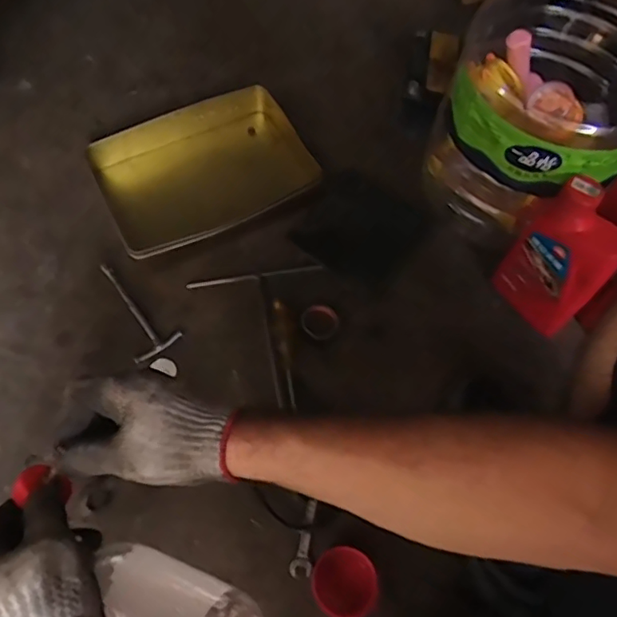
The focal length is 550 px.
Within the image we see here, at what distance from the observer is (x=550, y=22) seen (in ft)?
2.487

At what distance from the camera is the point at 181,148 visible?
2.939 feet

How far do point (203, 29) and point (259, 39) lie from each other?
0.142 metres

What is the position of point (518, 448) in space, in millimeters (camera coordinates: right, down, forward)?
(125, 82, 338)

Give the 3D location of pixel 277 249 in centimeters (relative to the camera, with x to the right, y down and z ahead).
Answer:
(-4.5, -8.7, 79.6)

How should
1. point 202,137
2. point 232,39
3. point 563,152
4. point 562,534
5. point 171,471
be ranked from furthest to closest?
1. point 232,39
2. point 202,137
3. point 563,152
4. point 171,471
5. point 562,534

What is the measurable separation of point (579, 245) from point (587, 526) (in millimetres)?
407

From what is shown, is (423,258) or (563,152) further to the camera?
(423,258)

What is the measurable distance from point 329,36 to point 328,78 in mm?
103

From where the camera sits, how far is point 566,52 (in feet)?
2.566

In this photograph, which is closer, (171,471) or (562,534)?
(562,534)

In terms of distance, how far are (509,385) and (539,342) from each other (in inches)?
3.54

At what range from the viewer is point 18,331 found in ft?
2.411

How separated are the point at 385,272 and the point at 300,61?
444mm

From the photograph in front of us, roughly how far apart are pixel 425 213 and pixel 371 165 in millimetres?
152

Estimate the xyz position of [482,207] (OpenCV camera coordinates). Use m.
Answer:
(0.244, -0.142, 0.769)

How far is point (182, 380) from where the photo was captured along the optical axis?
72.9 cm

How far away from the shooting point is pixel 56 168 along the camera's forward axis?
0.861 metres

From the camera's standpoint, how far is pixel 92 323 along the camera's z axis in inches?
29.30

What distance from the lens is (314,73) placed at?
93.9cm

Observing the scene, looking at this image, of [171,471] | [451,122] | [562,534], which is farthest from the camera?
[451,122]

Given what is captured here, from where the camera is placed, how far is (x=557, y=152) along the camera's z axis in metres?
0.617

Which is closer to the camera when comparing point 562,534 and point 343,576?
point 562,534
